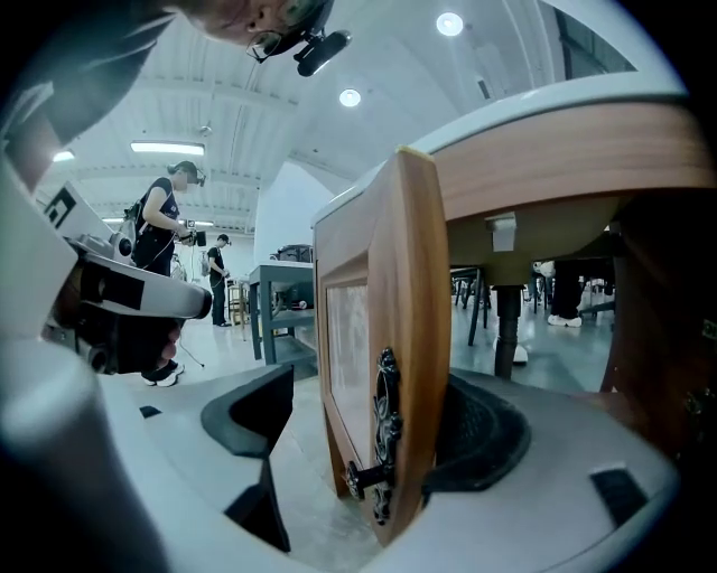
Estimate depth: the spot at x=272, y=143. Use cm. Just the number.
198
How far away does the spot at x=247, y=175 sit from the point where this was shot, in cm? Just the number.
255
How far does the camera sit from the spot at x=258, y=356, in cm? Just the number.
129
